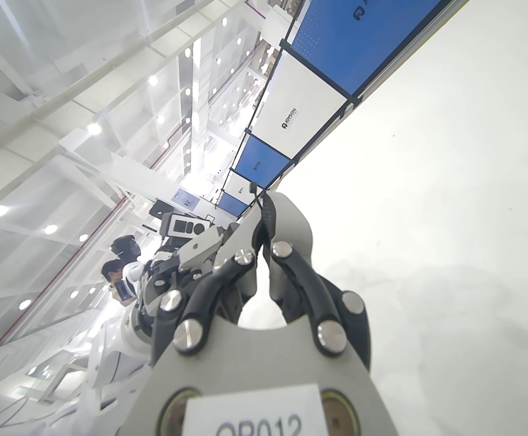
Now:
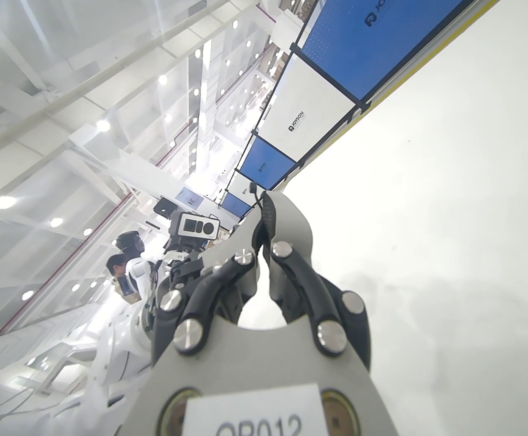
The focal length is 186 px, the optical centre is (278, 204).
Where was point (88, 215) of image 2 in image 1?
[83, 221]
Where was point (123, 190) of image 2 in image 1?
[117, 194]
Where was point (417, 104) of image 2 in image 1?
[406, 96]
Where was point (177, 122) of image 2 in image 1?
[170, 123]
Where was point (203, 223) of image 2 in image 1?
[194, 223]
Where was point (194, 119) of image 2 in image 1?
[187, 120]
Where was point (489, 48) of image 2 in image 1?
[475, 36]
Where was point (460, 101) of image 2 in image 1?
[447, 91]
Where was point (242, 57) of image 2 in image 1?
[233, 54]
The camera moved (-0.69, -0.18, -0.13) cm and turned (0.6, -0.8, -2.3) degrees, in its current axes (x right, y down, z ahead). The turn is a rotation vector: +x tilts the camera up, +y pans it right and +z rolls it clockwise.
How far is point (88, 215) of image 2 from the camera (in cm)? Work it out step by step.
Match in image 1: (83, 221)
Lens distortion: small
Corrected for the turn = (83, 221) rotated by (-0.6, 0.8, 2.3) degrees = (88, 215)
Parallax in x = 88 − 88 = 0 px, too small to triangulate
Estimated depth ≈ 369.8 cm
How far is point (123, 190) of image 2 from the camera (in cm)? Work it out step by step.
Match in image 1: (117, 194)
Lens distortion: small
Corrected for the turn = (117, 194) rotated by (-0.6, 0.8, 2.3) degrees = (122, 190)
Parallax in x = 122 − 123 = -1 px, too small to triangulate
Estimated depth ≈ 393.8 cm
